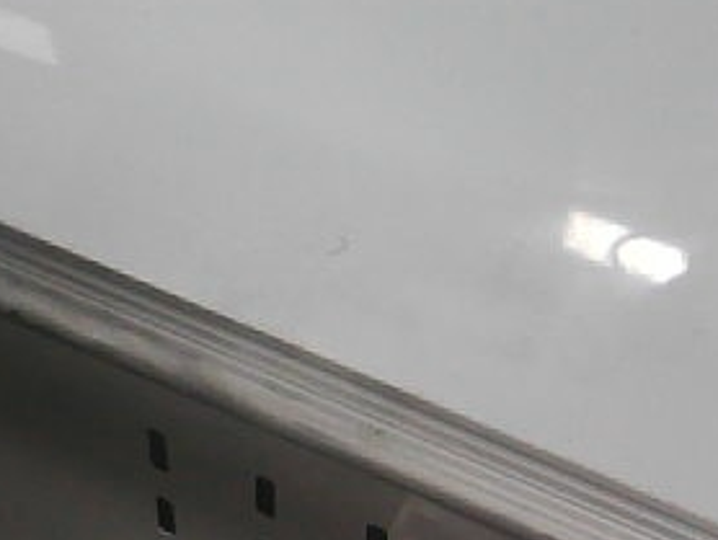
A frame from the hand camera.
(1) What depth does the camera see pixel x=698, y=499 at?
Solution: Its depth is about 260 millimeters.
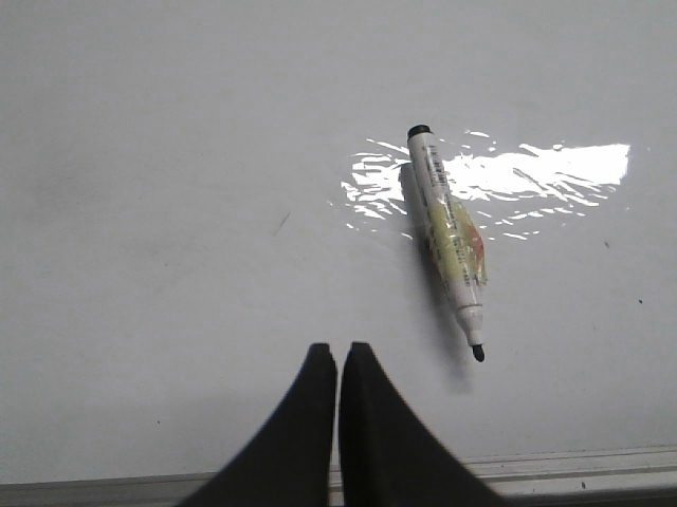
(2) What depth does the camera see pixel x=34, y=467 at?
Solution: Its depth is about 248 millimeters.
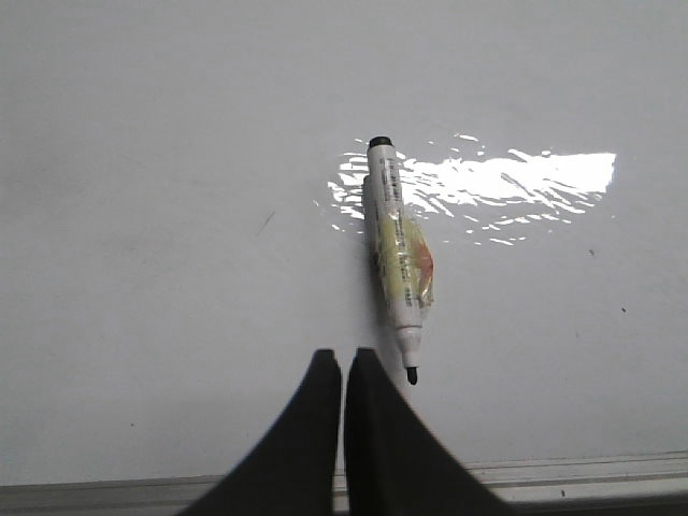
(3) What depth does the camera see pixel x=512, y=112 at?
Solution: Its depth is about 335 millimeters.
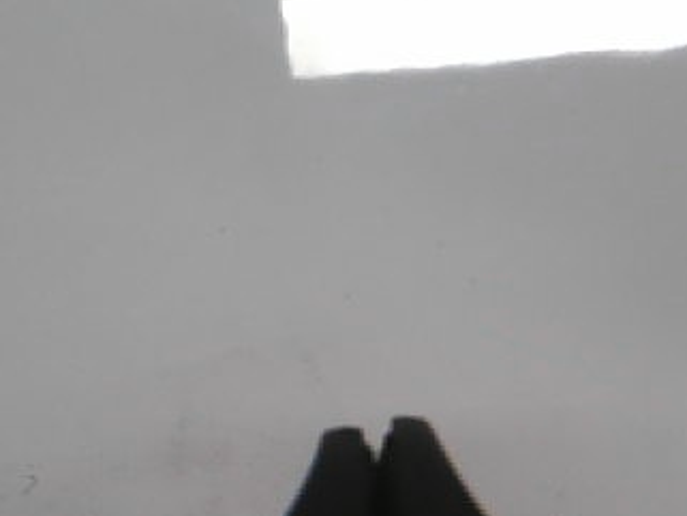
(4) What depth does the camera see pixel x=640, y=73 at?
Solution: Its depth is about 266 millimeters.
